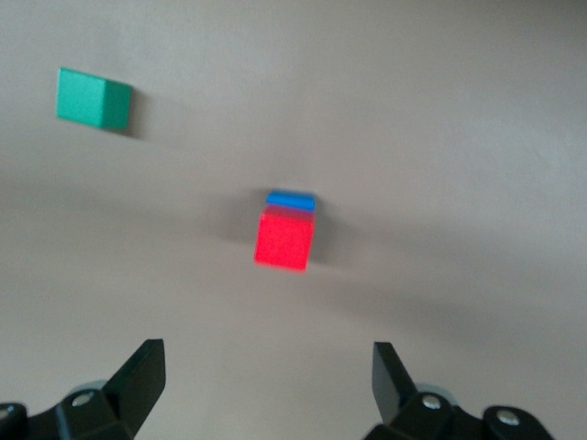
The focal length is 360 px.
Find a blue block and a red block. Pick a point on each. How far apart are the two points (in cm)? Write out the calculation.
Blue block: pixel (300, 201), depth ≈ 36.7 cm
Red block: pixel (286, 228), depth ≈ 31.3 cm
Difference in the image plane ≈ 3.0 cm
Depth difference = 36.7 − 31.3 = 5.4 cm
Total distance = √(difference in the image plane² + depth difference²) = √(3.0² + 5.4²) = 6.2 cm
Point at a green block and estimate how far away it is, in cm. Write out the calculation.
Position in the image: (90, 100)
Opposite edges: (85, 124), (98, 77)
Span in pixels = √((98 − 85)² + (124 − 77)²) = 49 px
True span ≈ 4.8 cm
Distance = focal length × true span ÷ span in pixels = 360 × 4.8 ÷ 49 = 35.3 cm
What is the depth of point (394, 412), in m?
0.12
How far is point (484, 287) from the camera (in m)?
0.42
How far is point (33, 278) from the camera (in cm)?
45.3
